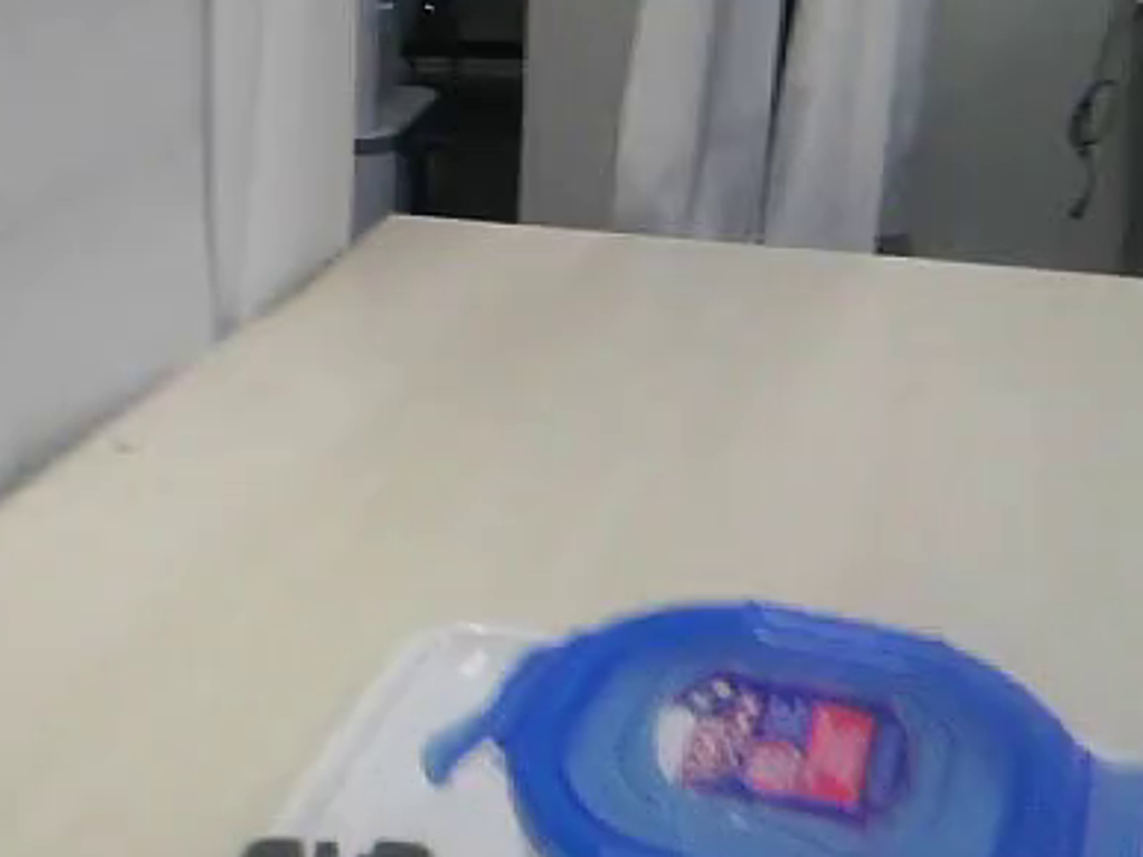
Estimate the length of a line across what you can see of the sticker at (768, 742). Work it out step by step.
Actual size ≈ 3.6 cm
Edges: (658, 722), (905, 767)
Apparent size = √((905 − 658)² + (767 − 722)²) = 251 px
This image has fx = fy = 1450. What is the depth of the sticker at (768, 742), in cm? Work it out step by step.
Distance from the camera = focal length × actual size / apparent size = 1450 × 3.6 / 251 = 20.8 cm
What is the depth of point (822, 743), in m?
0.22
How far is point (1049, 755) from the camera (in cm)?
21.6
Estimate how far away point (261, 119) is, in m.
0.84
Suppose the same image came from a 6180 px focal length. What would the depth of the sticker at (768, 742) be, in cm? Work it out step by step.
Distance from the camera = focal length × actual size / apparent size = 6180 × 3.6 / 251 = 88.6 cm
